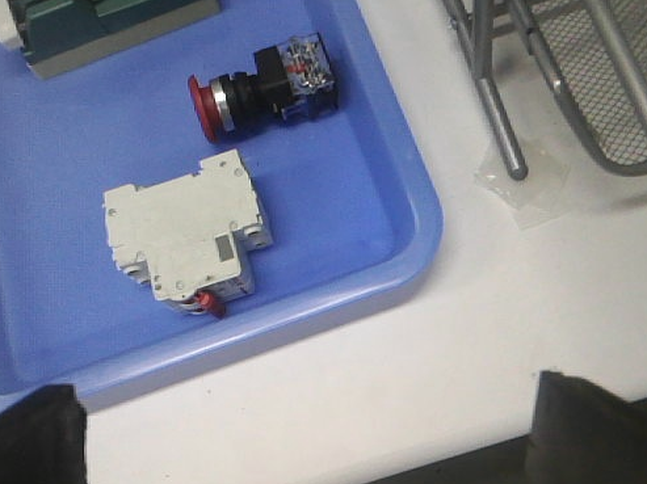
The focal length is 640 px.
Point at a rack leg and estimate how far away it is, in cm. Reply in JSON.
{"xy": [499, 113], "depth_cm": 33.2}
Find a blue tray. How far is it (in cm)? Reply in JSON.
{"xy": [415, 236], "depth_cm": 30.7}
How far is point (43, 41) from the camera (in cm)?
36.7
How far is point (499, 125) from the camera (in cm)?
33.2
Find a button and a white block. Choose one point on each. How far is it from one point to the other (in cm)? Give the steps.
Button: at (263, 88), depth ≈ 34.1 cm
White block: at (184, 236), depth ≈ 31.4 cm
Gap in the image plane ≈ 8.8 cm
Depth gap = 34.1 - 31.4 = 2.7 cm
Total distance = √(gap in the image plane² + depth gap²) = √(8.8² + 2.7²) = 9.2 cm
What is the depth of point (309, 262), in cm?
34.0
